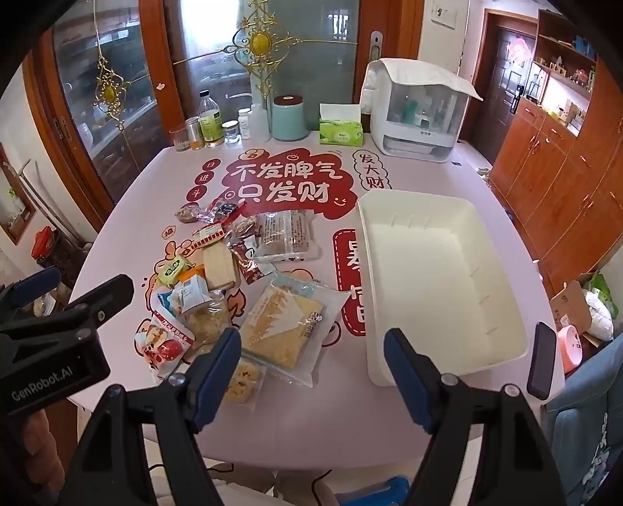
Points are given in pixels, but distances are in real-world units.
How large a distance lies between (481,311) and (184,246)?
1.872ft

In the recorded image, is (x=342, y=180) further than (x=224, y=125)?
No

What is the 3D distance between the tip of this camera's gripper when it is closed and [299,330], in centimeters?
18.1

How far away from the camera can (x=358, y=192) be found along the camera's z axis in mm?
512

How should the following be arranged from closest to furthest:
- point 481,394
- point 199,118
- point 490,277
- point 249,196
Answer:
point 481,394
point 490,277
point 249,196
point 199,118

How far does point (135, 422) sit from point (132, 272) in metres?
0.452

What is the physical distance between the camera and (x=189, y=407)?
0.209 feet

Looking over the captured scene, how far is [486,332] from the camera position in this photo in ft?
1.035

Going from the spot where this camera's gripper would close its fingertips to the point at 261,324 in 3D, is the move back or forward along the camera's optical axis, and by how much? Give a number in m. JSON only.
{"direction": "forward", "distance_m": 0.184}

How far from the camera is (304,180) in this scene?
535 mm

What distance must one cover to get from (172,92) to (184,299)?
0.734 m

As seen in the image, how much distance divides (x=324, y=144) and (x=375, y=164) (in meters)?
0.170

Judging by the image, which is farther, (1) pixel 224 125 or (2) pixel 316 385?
(1) pixel 224 125

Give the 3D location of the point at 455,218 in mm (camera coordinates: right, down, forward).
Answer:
(291, -100, 414)

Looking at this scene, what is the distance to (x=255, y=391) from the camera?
279 mm

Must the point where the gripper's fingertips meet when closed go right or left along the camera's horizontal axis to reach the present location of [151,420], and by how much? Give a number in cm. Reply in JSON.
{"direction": "left", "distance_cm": 5.9}

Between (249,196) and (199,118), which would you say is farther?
(199,118)

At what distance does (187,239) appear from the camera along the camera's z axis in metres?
0.434

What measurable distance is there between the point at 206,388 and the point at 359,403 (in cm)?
26.6

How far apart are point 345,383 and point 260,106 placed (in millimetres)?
721

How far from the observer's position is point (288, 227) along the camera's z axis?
387 millimetres

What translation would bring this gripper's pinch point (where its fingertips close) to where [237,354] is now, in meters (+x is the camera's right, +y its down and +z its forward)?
(-0.038, 0.006, -0.021)

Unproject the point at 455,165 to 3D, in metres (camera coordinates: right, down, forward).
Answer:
(0.467, -0.335, 0.624)

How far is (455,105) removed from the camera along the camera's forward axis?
0.451 metres

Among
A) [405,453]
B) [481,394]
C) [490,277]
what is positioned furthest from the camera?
[490,277]

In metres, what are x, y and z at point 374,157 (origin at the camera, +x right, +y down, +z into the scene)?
(0.177, -0.312, 0.608)

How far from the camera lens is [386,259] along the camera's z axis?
0.404 m
